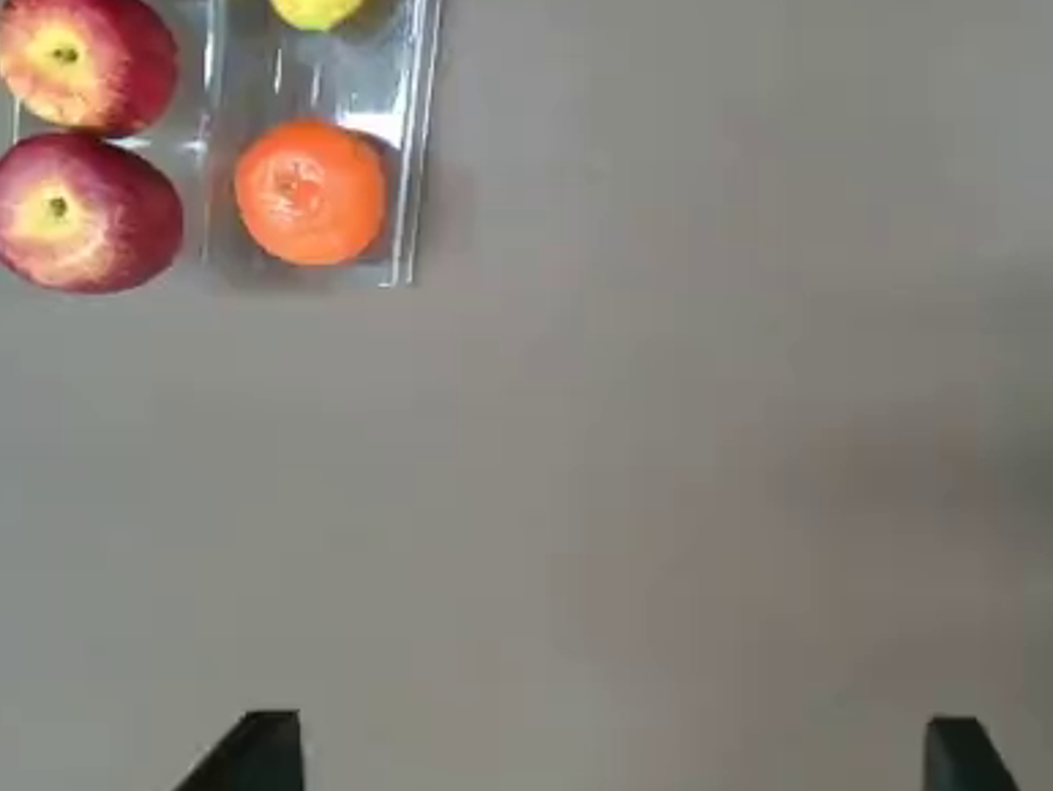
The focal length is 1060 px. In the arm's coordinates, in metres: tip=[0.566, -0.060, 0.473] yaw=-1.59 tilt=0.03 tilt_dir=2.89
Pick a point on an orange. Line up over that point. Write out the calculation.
Orange: at (309, 184)
Where the gripper would land: (680, 350)
Gap right in the picture ≈ -0.183 m
Gap up in the picture ≈ 0.095 m
Picture right, in the arm's axes = (cos(yaw), sin(yaw)) = (cos(-1.59), sin(-1.59)) = (-0.019, -1.000)
Picture up, in the arm's axes = (-sin(yaw), cos(yaw)) = (1.000, -0.019)
Move = gap right × picture right + gap up × picture up = -0.183 × (-0.019, -1.000) + 0.095 × (1.000, -0.019) = (0.098, 0.181) m
Goal = tip + move = (0.566, -0.060) + (0.098, 0.181) = (0.664, 0.121) m
Distance to move = √(0.098² + 0.181²) = 0.206 m
Lined up already (within 0.02 m)? 0.206 ≥ 0.02, so no
